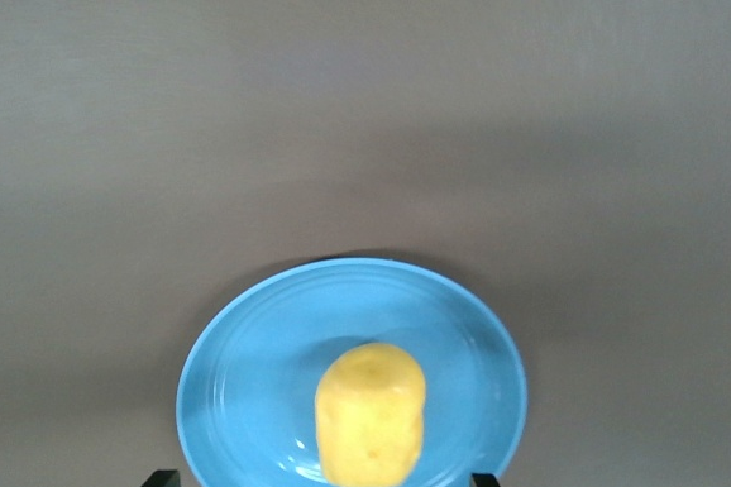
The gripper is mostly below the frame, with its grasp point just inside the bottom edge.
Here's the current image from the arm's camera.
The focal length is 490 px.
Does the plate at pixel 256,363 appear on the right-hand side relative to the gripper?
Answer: No.
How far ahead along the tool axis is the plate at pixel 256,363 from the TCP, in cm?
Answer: It's 12.2 cm.
